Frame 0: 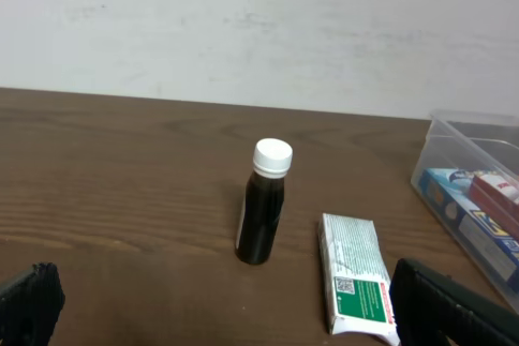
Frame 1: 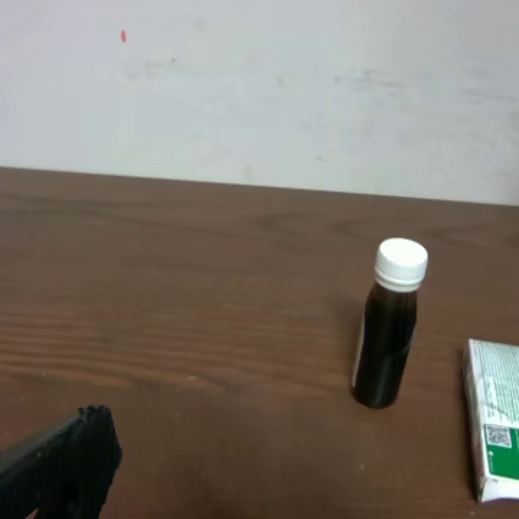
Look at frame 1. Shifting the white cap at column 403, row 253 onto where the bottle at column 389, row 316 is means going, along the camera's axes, 0.006 m to the left, 0.038 m down and 0.010 m forward.
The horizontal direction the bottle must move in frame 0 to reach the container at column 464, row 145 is right.
